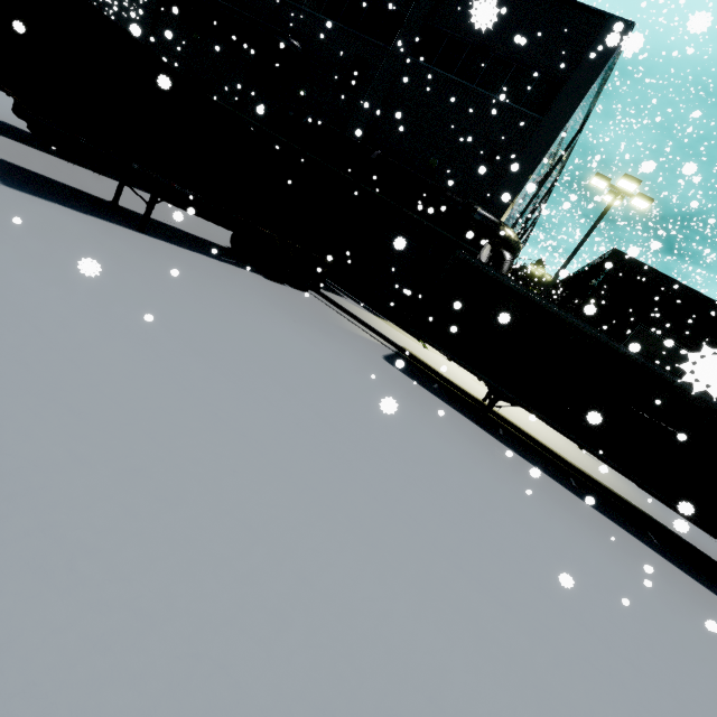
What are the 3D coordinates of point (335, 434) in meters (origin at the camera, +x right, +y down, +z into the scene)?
(-0.35, 1.16, 5.49)

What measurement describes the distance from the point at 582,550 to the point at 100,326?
8899 mm

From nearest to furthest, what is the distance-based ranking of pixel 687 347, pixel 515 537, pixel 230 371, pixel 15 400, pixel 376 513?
pixel 15 400 < pixel 376 513 < pixel 230 371 < pixel 515 537 < pixel 687 347

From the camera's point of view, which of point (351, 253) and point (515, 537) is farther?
point (351, 253)

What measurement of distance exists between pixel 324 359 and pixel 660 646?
743cm

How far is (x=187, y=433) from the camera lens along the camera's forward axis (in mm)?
3768

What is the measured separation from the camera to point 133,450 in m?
3.20

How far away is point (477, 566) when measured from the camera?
4.55 m

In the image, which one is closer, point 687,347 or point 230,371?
point 230,371

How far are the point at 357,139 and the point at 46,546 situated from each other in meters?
19.9

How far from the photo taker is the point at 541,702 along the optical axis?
3262 mm

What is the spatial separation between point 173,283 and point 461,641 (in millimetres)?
7355

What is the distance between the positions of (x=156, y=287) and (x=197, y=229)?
785cm

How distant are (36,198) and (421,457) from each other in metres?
9.11

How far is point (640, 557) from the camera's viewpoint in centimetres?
844

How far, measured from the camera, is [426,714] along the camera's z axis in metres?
2.61

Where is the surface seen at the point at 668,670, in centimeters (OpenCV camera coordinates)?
(423, 426, 489)

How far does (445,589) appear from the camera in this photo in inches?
152

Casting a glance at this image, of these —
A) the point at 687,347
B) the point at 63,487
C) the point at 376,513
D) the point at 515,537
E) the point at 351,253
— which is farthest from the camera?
the point at 687,347

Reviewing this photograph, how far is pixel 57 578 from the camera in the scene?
2127 millimetres

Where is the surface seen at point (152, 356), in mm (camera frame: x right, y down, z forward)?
(-2657, -22, 4633)

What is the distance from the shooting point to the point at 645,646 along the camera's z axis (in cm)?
510
